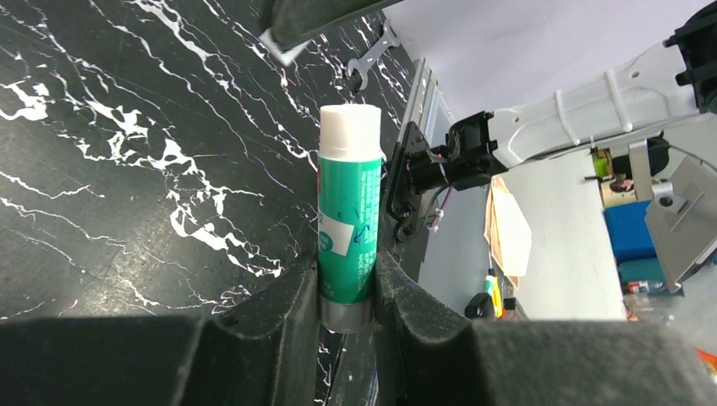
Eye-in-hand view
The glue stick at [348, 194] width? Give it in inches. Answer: 0.7
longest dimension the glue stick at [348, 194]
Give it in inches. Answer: 2.9
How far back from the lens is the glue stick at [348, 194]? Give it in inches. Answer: 4.2
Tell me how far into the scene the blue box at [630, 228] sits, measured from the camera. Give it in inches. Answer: 88.1
